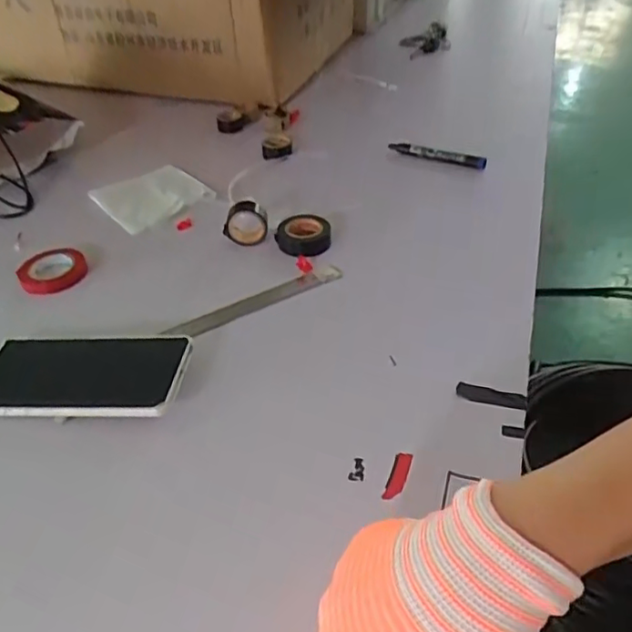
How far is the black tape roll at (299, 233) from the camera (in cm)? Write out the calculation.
Edge pixels: (274, 235), (331, 235)
Actual size ≈ 5.6 cm
Size in the image = 331 − 274 = 57 px
Focal length ≈ 600 px
Depth = focal length × actual size / size in the image = 600 × 5.6 / 57 = 58.9 cm
